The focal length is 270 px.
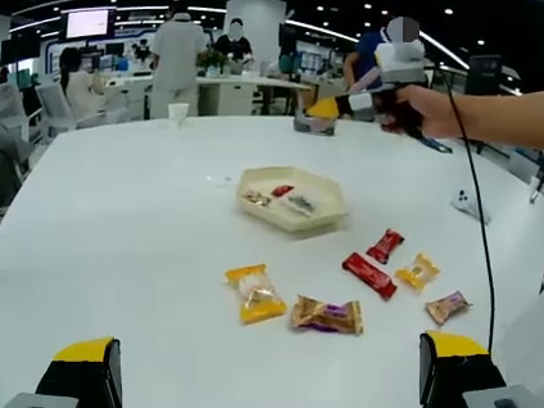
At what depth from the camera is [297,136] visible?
93.8 cm

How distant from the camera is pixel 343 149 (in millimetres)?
891

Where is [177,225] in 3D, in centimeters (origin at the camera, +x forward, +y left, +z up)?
(40.7, 14.7, -3.3)

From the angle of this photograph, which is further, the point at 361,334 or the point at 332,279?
the point at 332,279

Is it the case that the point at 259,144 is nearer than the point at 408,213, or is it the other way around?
the point at 408,213

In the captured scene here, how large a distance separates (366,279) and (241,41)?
4254 mm

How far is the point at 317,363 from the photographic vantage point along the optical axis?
23.7cm

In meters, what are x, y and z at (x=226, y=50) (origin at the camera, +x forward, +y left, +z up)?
(3.598, 0.670, 2.316)

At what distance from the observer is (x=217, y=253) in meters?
0.37

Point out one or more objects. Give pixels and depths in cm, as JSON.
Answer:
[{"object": "large white table", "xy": [143, 231], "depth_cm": 38.0}]

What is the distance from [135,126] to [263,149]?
0.50 metres

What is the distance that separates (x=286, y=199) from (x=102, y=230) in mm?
329

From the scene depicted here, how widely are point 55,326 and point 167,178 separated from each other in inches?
15.01

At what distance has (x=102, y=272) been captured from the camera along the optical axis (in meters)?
0.29

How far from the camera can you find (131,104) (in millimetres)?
2243

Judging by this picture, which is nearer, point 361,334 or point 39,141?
point 361,334

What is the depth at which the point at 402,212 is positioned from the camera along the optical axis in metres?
0.55

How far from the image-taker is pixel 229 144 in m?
0.77
